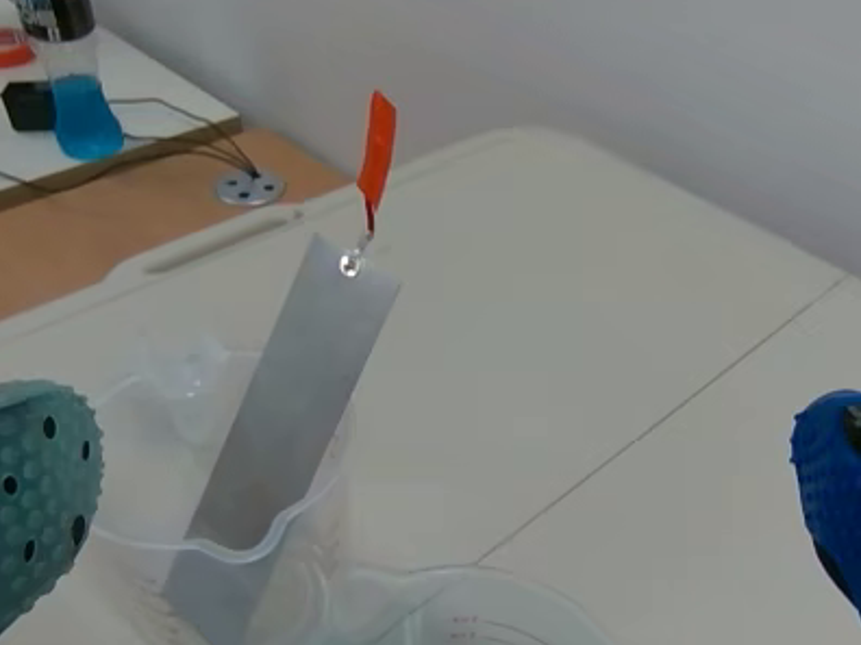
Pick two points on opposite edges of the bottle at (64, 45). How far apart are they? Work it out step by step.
Real size ≈ 5.8 cm
Edges: (40, 53), (94, 37)
Apparent size = √((94 − 40)² + (53 − 37)²) = 56 px
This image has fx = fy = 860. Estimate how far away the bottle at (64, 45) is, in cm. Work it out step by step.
Depth = focal length × real size ÷ apparent size = 860 × 5.8 ÷ 56 = 89.1 cm
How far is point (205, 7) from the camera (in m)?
1.02
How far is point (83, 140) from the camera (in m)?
0.95
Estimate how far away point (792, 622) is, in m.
0.35
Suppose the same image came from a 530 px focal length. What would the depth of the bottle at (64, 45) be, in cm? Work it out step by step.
Depth = focal length × real size ÷ apparent size = 530 × 5.8 ÷ 56 = 54.9 cm
